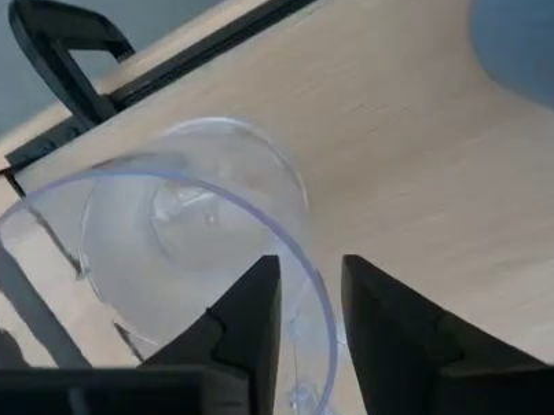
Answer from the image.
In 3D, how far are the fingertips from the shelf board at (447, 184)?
6.8 cm.
